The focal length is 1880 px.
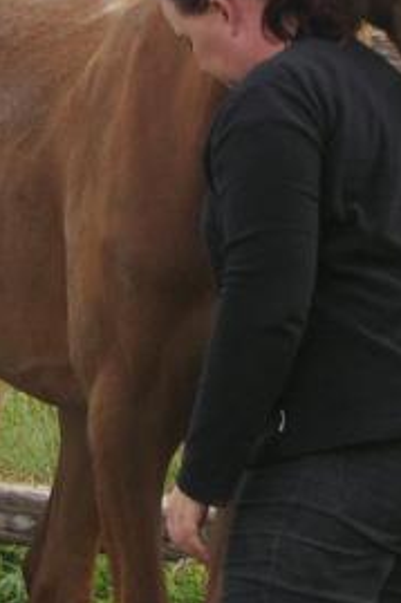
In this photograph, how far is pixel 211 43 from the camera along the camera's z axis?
9.53ft

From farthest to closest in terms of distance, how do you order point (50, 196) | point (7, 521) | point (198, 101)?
1. point (7, 521)
2. point (50, 196)
3. point (198, 101)

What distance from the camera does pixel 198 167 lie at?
3442mm

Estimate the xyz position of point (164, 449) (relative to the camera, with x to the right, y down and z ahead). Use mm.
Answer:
(-69, 285, 3626)

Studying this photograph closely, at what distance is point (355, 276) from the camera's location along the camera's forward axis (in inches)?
107

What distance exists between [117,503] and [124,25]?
1014mm

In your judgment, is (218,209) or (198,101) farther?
(198,101)

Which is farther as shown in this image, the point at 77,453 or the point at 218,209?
the point at 77,453

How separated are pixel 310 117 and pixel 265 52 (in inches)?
10.4

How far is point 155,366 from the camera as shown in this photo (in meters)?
3.55

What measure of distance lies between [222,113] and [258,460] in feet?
1.70

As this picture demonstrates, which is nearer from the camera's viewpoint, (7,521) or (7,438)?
(7,521)

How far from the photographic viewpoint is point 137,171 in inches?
139

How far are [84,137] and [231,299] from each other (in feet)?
4.16

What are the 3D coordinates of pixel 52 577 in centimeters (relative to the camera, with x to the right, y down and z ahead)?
(-37, 68, 463)

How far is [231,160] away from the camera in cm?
268

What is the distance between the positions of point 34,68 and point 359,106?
189 cm

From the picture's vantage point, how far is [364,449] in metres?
2.73

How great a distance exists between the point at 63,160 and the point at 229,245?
1.41m

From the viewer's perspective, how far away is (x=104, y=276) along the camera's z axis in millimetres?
3597

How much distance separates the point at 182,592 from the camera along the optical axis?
5300mm

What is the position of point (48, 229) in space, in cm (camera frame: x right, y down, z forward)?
(-34, -16, 415)

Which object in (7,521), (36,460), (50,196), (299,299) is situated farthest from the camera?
(36,460)
